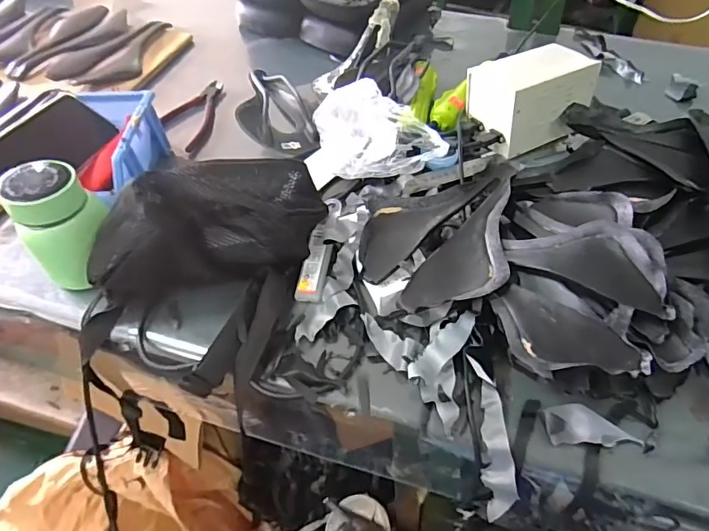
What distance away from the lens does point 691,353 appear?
385 millimetres

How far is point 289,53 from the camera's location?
0.901 meters

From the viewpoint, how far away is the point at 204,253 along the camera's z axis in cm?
49.3

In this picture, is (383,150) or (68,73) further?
(68,73)

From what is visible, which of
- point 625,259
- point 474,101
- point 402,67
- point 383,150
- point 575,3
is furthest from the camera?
point 575,3

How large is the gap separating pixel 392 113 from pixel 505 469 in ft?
1.399

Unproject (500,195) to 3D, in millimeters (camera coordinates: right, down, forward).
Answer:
(168, -80, 537)

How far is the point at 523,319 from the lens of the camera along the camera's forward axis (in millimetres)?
432

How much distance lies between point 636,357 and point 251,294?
34.8 centimetres

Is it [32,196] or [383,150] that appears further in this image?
[383,150]

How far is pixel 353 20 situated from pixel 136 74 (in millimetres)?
361

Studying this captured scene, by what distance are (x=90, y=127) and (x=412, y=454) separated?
56.7 cm

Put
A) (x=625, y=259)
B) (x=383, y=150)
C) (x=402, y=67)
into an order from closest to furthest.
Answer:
(x=625, y=259) < (x=383, y=150) < (x=402, y=67)

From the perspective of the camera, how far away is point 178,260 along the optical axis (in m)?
0.489

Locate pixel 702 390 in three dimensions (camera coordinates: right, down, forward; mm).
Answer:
(320, 116, 419)

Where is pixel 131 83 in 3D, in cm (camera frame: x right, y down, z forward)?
(-34.8, -29.0, 81.5)

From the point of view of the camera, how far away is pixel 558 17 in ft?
2.796

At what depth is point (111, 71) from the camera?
82.9 cm

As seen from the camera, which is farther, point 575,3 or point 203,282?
point 575,3

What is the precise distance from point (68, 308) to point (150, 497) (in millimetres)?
495

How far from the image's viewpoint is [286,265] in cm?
53.4

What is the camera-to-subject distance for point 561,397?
42.4cm

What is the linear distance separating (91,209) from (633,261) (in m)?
0.533
